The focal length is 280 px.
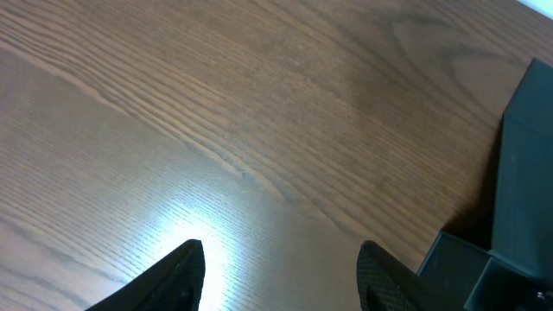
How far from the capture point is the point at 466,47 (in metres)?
0.34

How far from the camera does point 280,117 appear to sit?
34.5cm

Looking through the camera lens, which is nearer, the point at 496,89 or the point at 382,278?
the point at 382,278

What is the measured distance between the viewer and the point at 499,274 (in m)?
0.26

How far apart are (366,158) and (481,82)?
0.17 metres

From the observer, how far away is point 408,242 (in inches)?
13.59

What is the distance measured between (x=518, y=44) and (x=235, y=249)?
43.1 centimetres

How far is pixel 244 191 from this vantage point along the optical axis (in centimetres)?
34.6

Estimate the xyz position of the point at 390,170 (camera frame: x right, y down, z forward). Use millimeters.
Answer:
(138, 18, 345)

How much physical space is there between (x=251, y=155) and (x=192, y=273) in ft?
0.86

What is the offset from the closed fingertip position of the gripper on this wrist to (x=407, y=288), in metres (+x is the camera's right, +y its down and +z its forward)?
(0.030, -0.004, -0.033)

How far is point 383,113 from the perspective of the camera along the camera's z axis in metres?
0.34

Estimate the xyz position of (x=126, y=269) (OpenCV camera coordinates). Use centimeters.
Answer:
(-19.0, 14.1, 34.7)

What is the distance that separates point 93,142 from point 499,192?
46.9cm

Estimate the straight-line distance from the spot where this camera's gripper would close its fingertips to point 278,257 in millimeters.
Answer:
268

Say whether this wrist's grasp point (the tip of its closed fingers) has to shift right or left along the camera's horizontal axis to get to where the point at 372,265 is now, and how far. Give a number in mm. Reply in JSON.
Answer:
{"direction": "right", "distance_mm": 28}

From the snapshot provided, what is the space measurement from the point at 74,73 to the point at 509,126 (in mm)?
536

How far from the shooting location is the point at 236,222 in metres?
0.35

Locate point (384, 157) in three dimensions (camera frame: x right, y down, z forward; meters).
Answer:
(0.131, 0.002, 0.345)

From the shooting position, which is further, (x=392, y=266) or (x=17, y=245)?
(x=17, y=245)

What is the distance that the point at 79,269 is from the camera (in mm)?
348

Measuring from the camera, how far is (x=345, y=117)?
345mm

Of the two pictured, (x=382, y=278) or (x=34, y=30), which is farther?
(x=34, y=30)

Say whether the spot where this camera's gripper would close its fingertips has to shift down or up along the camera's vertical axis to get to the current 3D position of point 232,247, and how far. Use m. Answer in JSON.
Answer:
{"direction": "down", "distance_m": 0.079}

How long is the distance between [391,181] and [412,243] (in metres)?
0.08
